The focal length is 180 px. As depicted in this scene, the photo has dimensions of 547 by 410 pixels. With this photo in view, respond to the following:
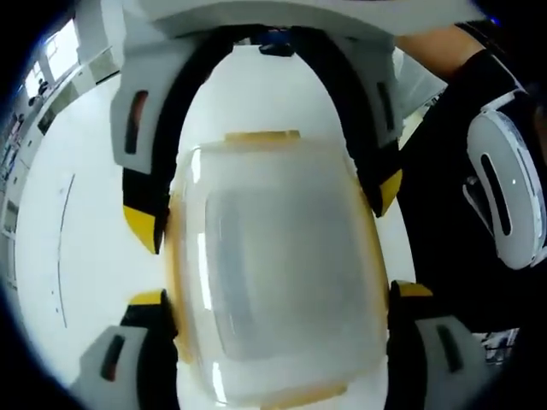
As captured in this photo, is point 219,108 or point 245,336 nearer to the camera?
point 245,336

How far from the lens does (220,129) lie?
214 mm

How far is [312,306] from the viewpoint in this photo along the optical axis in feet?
0.49

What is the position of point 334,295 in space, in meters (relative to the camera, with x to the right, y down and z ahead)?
(0.056, 0.090, 0.156)

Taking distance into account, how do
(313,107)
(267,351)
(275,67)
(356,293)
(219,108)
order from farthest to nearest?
(275,67), (313,107), (219,108), (356,293), (267,351)

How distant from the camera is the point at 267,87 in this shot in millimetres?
263

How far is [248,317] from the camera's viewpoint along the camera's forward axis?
144 millimetres

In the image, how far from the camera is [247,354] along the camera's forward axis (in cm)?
12.6

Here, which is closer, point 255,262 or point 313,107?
point 255,262

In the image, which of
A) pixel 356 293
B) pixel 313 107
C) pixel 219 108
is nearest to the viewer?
pixel 356 293

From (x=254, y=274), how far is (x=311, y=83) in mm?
340

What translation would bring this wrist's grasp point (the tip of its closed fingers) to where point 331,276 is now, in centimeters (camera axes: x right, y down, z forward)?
(5.5, 2.0, 4.0)

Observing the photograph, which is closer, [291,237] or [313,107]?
[291,237]

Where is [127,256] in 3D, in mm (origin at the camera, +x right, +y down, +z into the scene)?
(-163, 56, 139)

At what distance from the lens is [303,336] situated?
0.14 metres

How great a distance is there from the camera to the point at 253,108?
0.777 feet

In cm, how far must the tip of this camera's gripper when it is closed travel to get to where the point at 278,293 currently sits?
4.4

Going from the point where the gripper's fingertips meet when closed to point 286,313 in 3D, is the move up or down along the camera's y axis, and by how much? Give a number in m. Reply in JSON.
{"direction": "down", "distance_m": 0.051}

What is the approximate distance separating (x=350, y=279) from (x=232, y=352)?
139 mm

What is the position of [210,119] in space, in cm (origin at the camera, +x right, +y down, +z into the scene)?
(-9.4, -12.0, 22.0)

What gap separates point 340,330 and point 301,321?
0.145 feet

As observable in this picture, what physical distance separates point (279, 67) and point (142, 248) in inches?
15.91

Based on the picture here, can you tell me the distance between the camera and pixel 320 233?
0.595 ft

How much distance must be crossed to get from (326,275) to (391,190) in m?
0.10

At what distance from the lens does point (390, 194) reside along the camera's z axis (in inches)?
4.13

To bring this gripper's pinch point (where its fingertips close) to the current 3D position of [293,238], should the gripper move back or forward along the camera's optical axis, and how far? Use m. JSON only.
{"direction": "forward", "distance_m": 0.053}
